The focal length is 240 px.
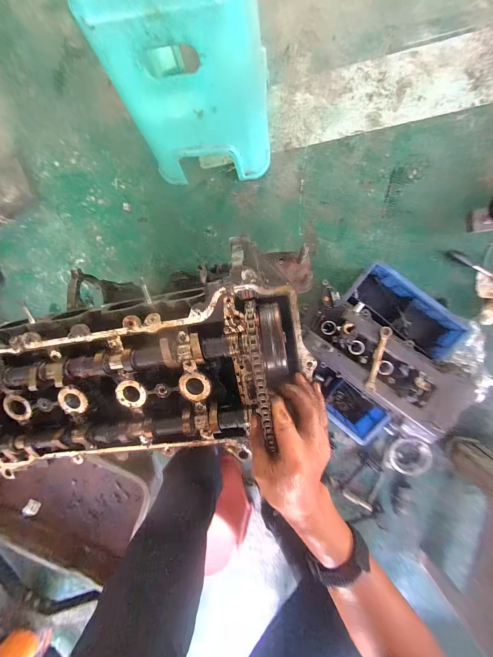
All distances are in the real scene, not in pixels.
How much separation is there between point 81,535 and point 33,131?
1.487m

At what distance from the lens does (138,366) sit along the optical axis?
29.8cm

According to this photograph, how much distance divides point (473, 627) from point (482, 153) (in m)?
1.336

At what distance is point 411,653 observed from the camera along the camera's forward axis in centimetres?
24.4

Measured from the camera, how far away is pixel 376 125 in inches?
29.89

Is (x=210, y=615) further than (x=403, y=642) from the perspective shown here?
Yes

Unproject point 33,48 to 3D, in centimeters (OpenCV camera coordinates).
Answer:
(-73.3, -96.4, 83.6)

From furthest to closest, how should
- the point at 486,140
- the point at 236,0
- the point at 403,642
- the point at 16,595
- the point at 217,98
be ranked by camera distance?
1. the point at 16,595
2. the point at 486,140
3. the point at 217,98
4. the point at 236,0
5. the point at 403,642

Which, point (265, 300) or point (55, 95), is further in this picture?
point (55, 95)

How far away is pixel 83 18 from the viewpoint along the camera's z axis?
0.429 metres

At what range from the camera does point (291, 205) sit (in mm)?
841

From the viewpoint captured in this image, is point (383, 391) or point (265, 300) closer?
point (265, 300)

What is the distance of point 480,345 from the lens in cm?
70.6

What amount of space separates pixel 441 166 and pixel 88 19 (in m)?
0.894

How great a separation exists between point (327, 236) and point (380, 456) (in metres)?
0.774

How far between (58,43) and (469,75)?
4.253ft

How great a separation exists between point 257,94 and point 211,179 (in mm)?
268

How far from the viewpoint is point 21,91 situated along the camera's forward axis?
864mm

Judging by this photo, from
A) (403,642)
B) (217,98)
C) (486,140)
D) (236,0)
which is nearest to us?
(403,642)

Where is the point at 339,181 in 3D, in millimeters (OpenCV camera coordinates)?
(305, -479, 795)

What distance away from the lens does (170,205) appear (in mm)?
828

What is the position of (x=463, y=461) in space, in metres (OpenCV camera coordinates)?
(0.665, 0.407, 0.746)

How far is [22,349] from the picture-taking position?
0.320m
